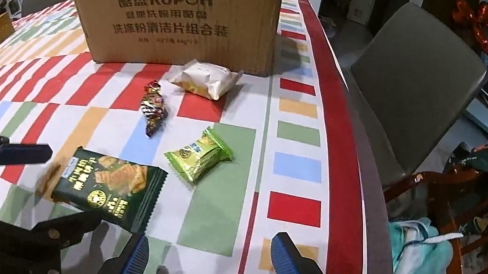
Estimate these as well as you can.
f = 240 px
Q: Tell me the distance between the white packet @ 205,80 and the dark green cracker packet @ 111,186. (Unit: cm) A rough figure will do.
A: 13
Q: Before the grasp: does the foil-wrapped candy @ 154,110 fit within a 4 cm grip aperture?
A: Yes
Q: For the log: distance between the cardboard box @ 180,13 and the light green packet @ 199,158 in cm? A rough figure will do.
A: 15
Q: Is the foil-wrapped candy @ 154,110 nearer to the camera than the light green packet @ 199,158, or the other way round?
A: light green packet
